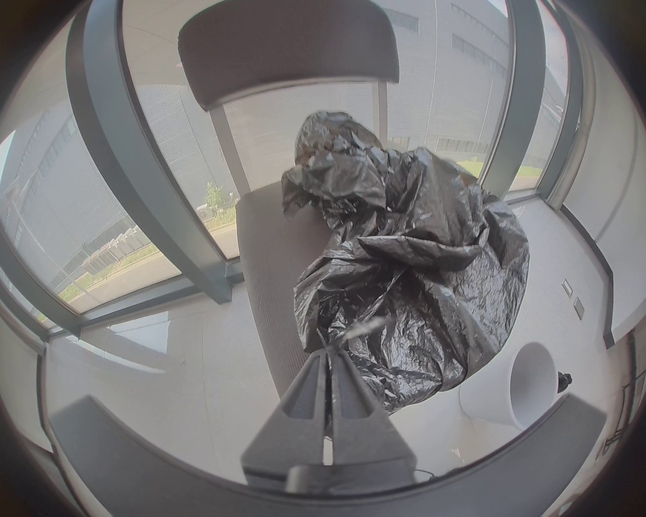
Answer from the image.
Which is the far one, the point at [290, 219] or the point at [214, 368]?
The point at [214, 368].

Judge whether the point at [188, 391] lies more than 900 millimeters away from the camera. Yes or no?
no

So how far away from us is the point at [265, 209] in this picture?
Somewhere near 267 millimeters.

